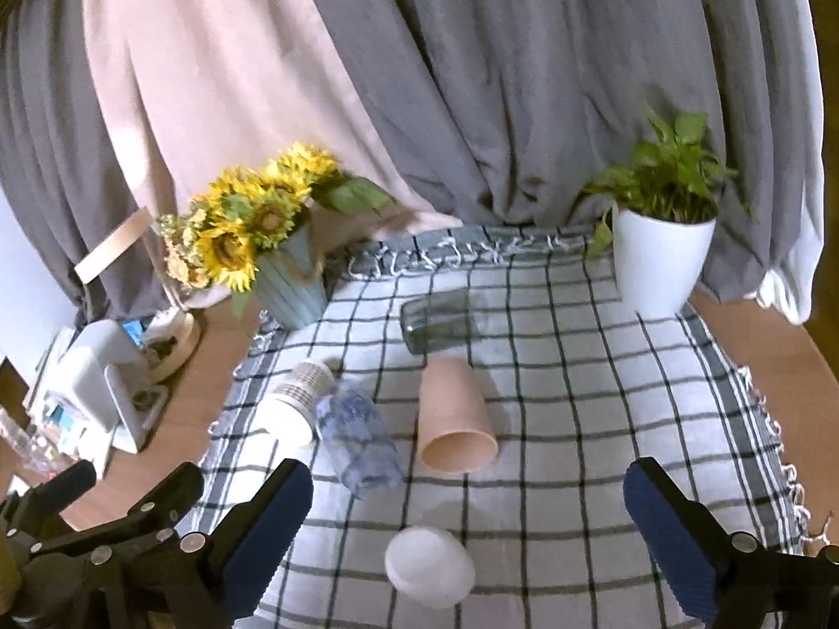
Prompt: The pink cup at <452, 418> doesn't move. Which way, right or left, does the white paper cup at <295, 400> need to travel in the image to reach it?
Response: Right.

Prompt: The pink cup at <452, 418> narrower than 9.2 cm?
Response: Yes.

Prompt: Which direction, right or left, gets the pink cup at <452, 418> over to the white potted plant?
Response: Right.

Prompt: On the image's horizontal axis, does the small white cup at <431, 564> fall left or right of the white paper cup at <295, 400>?
Response: Right.

Prompt: Is the small white cup at <431, 564> at a larger or smaller distance from the camera than the white potted plant? Say farther or closer.
Response: Closer.

Prompt: Picture-wise, does getting the small white cup at <431, 564> to the white potted plant require moving it down or up?
Response: Up.

Prompt: In the image, should the small white cup at <431, 564> move up or down to reach the pink cup at <452, 418>?
Response: Up.

Prompt: Which horizontal direction in the frame leads the white paper cup at <295, 400> to the checked cloth at <555, 421>?
Response: Right.

